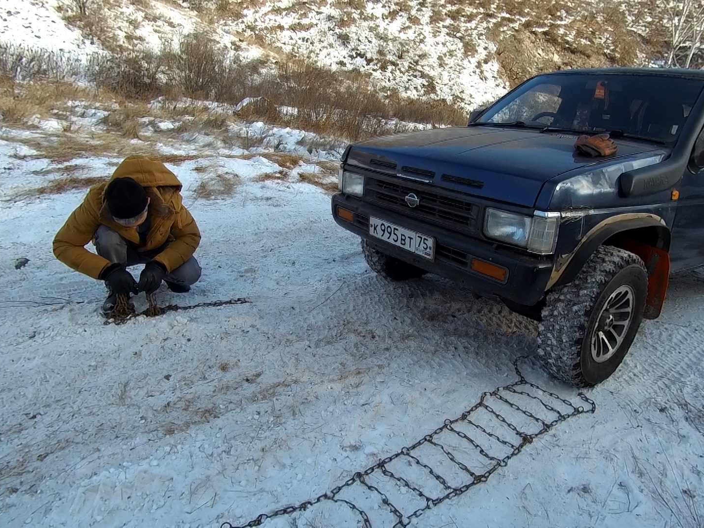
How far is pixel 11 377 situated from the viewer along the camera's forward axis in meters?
2.76

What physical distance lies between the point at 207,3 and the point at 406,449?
69.2ft

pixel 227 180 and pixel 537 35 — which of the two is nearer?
pixel 227 180

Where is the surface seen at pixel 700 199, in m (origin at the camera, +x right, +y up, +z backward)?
(2.26, 0.42, -3.12)

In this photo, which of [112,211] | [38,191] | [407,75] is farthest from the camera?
[407,75]

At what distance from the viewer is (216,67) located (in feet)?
40.1

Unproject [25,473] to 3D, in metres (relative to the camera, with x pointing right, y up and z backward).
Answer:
(-1.36, -0.88, -2.15)

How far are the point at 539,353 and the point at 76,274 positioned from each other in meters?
3.47

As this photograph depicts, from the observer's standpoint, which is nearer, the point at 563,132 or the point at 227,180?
the point at 563,132

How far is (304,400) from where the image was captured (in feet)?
8.77

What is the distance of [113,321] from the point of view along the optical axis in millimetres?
3268

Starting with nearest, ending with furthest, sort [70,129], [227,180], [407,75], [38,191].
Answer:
[38,191], [227,180], [70,129], [407,75]

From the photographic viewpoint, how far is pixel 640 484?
2228mm

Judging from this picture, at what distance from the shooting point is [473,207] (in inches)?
102

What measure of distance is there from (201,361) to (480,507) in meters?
1.74

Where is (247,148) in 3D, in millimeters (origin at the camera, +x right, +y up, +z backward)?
(-1723, 1906, -8349)

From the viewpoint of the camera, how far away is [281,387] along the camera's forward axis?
9.07ft

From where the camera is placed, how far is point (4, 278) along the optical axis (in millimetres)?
3885

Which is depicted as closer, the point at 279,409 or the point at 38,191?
the point at 279,409

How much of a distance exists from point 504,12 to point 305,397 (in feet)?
85.3

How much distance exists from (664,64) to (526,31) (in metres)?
6.65

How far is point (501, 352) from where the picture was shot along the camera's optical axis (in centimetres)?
323

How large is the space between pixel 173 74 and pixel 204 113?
2766 mm
